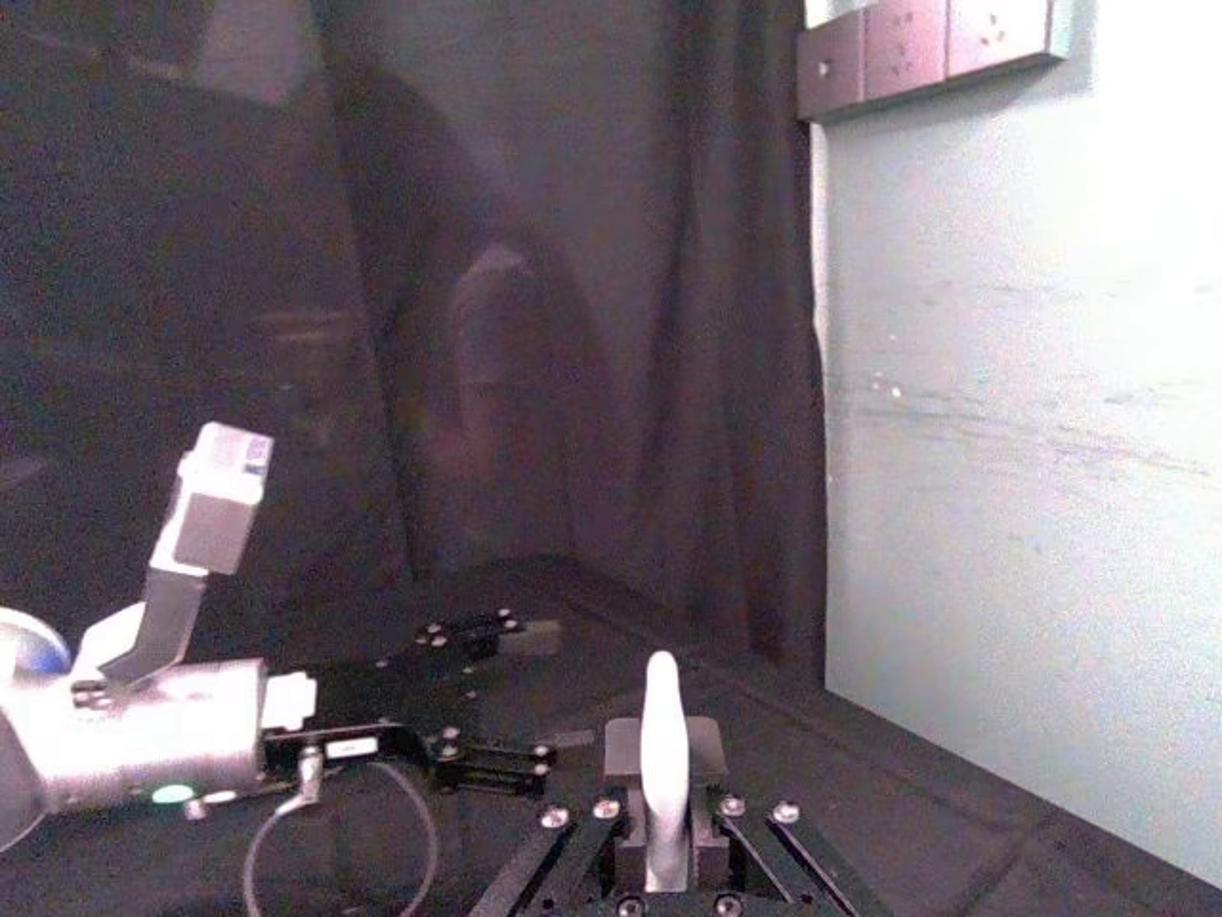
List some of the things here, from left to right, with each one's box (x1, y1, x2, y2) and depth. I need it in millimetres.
- black curtain: [0, 0, 411, 661], 673 mm
- black curtain: [315, 0, 825, 678], 819 mm

